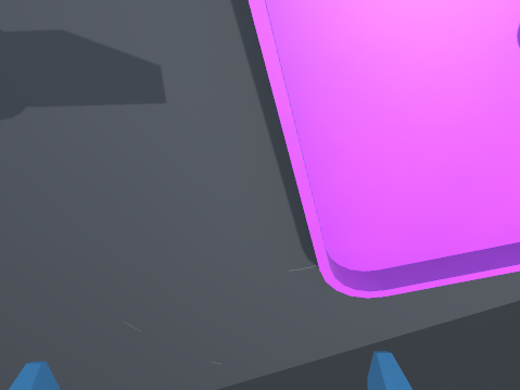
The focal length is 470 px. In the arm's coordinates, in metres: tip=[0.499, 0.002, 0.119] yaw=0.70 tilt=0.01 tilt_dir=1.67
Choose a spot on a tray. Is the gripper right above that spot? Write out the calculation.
Tray: pixel (431, 138)
Going straight down, the gripper lands at: (224, 102)
Error right in the picture ≈ 0.095 m
Error up in the picture ≈ -0.020 m
Picture right, in the arm's axes = (cos(yaw), sin(yaw)) = (cos(0.70), sin(0.70)) = (0.765, 0.644)
Picture up, in the arm's axes = (-sin(yaw), cos(yaw)) = (-0.644, 0.765)
Move = error right × picture right + error up × picture up = 0.095 × (0.765, 0.644) + (-0.020) × (-0.644, 0.765) = (0.086, 0.046) m
Target = tip + move = (0.499, 0.002) + (0.086, 0.046) = (0.585, 0.048) m
Length of the move = √(0.086² + 0.046²) = 0.098 m
Lined up (within 0.02 m)? 0.098 ≥ 0.02, so no
